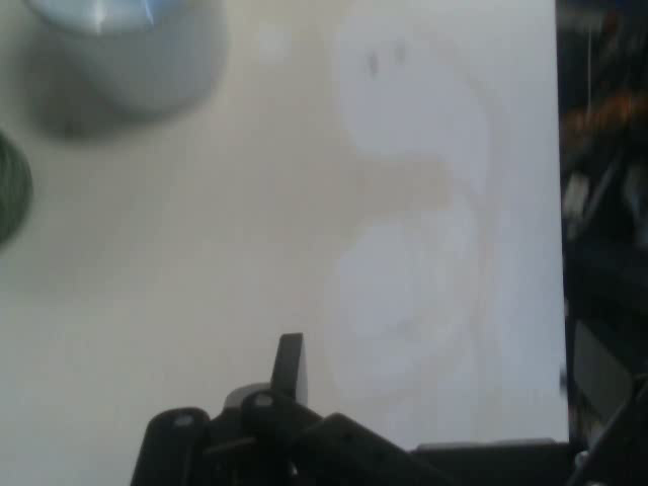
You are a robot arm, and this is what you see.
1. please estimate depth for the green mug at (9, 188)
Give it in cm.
It's roughly 34.1 centimetres from the lens.
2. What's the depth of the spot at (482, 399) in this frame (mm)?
Its depth is about 369 millimetres.
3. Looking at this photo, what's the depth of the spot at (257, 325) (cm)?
37.5 centimetres.
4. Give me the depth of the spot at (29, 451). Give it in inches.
About 13.7 inches.
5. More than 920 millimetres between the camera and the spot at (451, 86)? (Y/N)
N
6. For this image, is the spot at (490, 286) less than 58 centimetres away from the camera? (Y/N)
Y
